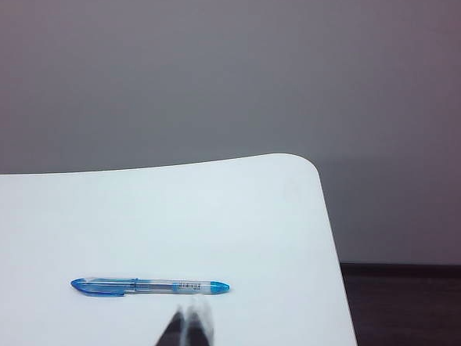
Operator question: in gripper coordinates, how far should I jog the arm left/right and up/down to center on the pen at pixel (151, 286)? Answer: left 5.5cm, down 17.8cm
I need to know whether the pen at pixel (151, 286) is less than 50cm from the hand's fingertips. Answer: yes
